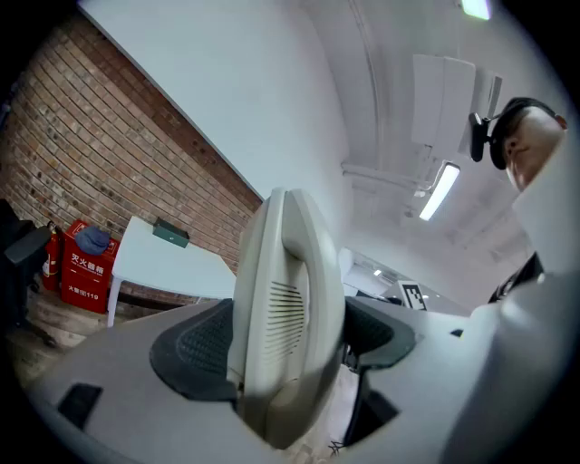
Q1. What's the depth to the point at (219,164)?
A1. ~92.2 cm

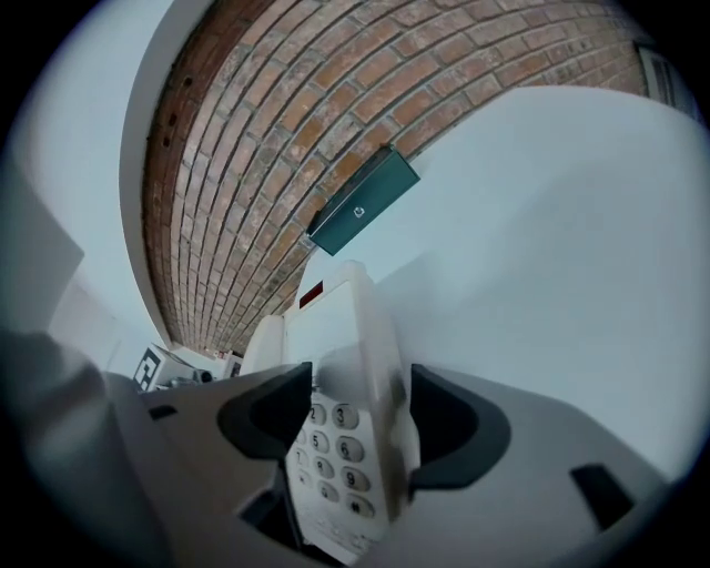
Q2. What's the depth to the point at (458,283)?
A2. ~14.7 cm

